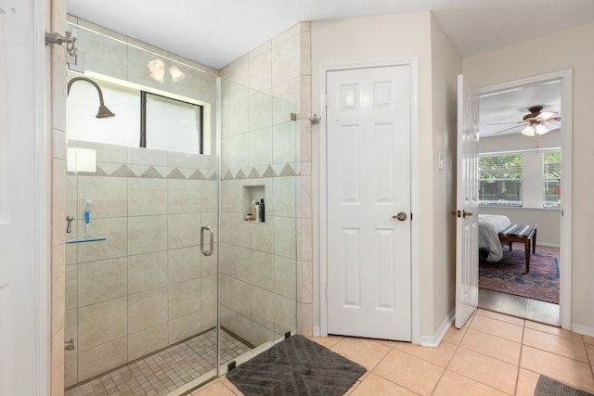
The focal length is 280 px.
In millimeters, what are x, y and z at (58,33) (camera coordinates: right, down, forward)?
(-972, -671, 1129)

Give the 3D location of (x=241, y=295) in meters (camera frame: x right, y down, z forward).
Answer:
(-0.46, 0.82, 2.32)

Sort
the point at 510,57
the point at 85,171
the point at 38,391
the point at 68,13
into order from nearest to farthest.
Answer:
the point at 38,391, the point at 85,171, the point at 68,13, the point at 510,57

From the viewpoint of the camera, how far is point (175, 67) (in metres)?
2.54

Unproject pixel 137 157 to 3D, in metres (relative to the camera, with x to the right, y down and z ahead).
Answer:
(-1.20, -0.31, 2.09)

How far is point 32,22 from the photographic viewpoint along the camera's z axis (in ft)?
3.37

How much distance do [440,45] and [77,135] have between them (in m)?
2.74

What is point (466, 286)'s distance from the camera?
2443mm

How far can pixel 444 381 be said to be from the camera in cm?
169

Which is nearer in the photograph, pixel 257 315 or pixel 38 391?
pixel 38 391

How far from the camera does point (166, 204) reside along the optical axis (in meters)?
2.23

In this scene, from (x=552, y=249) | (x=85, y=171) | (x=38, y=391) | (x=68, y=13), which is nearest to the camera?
(x=38, y=391)

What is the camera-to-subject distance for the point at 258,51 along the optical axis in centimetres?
259

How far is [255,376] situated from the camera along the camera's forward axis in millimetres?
1753

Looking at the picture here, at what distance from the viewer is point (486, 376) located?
173 centimetres

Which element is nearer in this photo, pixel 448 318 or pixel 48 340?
pixel 48 340

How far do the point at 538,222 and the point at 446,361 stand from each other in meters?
5.81

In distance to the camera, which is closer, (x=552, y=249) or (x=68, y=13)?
(x=68, y=13)

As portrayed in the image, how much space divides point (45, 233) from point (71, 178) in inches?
27.7

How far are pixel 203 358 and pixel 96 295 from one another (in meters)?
0.88

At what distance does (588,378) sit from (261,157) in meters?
2.64

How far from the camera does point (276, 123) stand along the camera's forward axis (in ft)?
7.51

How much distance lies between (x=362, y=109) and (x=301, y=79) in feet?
1.80
